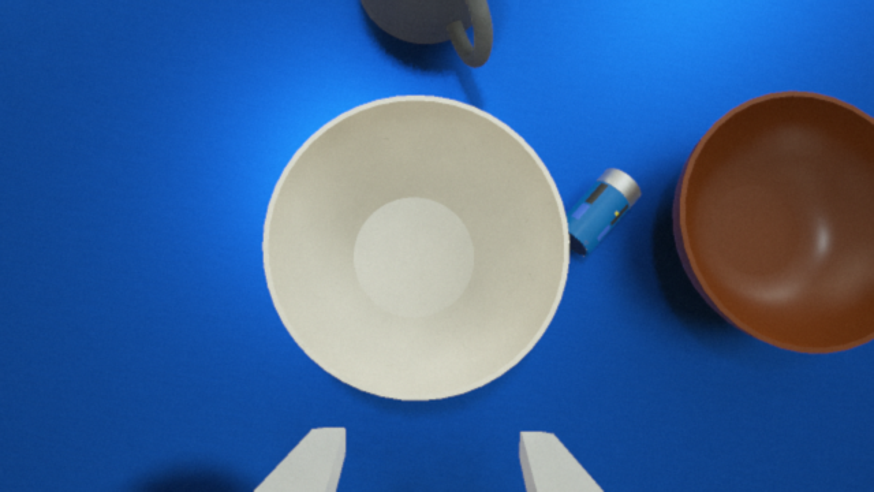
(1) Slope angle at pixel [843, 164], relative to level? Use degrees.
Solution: 54 deg.
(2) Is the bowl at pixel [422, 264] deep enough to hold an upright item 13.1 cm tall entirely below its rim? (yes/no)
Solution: No.
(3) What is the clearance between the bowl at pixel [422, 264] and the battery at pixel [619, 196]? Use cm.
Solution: 3.1 cm.
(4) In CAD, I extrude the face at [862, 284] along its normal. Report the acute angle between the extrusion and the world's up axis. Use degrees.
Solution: 55 deg.
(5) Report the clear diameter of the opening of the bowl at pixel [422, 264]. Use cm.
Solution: 14.2 cm.
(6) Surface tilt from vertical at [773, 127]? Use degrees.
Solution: 36 deg.
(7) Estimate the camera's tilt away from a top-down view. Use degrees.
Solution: 8 deg.
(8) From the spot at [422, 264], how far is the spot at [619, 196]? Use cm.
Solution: 12.3 cm.
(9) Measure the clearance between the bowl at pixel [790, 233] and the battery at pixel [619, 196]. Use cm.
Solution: 1.9 cm.
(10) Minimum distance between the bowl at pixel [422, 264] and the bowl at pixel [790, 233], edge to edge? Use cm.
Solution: 7.4 cm.
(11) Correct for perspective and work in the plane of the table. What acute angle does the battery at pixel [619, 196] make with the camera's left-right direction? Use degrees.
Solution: 47 deg.
